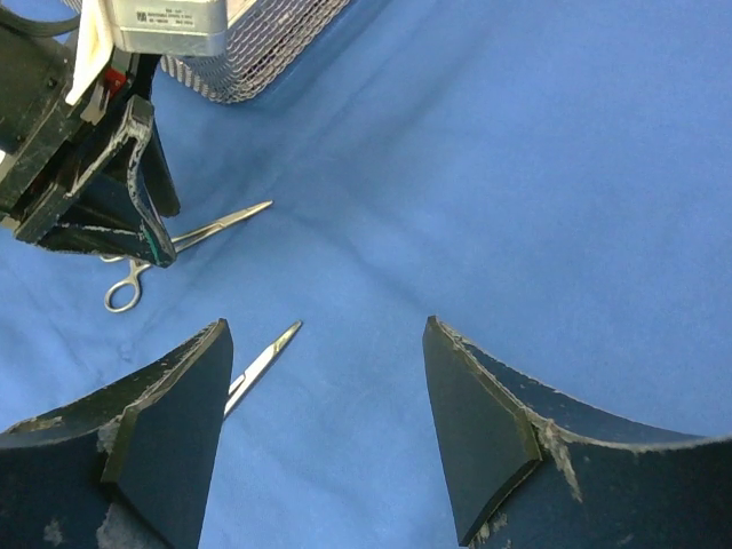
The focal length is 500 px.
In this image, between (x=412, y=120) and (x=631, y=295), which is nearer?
(x=631, y=295)

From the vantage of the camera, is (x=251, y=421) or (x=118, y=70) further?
(x=251, y=421)

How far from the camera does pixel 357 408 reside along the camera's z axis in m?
0.259

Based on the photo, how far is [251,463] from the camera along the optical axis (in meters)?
0.259

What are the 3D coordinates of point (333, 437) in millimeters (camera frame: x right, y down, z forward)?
(-17, 85, 256)

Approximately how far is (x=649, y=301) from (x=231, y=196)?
24.7 cm

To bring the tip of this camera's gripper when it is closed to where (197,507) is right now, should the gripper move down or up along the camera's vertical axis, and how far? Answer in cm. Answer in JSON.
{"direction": "down", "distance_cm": 3.5}

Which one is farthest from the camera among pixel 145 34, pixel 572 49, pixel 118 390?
pixel 572 49

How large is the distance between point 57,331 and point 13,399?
50mm

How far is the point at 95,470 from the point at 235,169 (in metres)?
0.289

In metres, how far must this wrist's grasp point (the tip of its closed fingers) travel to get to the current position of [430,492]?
0.132

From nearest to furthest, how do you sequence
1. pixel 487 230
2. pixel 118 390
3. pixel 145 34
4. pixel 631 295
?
1. pixel 118 390
2. pixel 145 34
3. pixel 631 295
4. pixel 487 230

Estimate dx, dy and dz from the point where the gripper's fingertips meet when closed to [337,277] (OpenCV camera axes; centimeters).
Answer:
(-0.4, -1.6, 13.9)

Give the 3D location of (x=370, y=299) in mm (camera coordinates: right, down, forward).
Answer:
(2, 14, 279)

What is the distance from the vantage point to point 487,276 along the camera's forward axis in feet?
0.892

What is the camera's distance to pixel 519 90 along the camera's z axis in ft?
1.016

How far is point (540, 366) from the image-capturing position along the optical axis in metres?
0.250

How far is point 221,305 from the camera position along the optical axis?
295 millimetres

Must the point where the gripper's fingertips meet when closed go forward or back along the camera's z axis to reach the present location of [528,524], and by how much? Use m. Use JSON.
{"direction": "back", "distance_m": 0.076}

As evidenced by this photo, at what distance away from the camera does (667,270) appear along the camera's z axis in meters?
0.256

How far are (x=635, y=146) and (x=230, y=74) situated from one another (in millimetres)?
245

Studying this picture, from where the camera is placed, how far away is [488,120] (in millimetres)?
306

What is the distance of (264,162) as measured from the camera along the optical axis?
326 mm

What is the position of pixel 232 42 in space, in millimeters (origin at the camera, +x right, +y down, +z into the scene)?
(-81, -141, 295)

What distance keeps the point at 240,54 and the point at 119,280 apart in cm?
16.6

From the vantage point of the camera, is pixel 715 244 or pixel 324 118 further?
pixel 324 118

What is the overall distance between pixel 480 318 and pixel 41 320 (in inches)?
11.12
